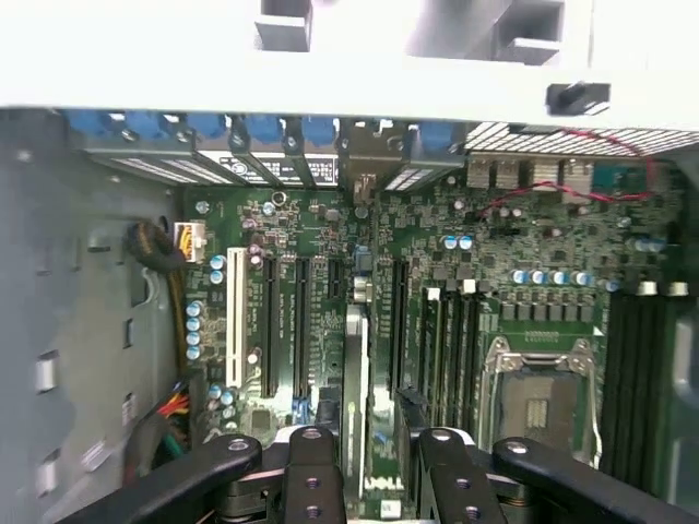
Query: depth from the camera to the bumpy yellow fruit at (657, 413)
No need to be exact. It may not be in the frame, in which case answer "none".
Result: none
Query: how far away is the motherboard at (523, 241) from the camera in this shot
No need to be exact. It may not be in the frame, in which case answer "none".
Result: 277 millimetres
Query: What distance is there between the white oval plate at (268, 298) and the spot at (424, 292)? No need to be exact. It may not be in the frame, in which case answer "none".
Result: none
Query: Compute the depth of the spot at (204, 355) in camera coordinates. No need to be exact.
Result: 274 millimetres
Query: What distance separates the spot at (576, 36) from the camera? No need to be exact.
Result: 289 millimetres
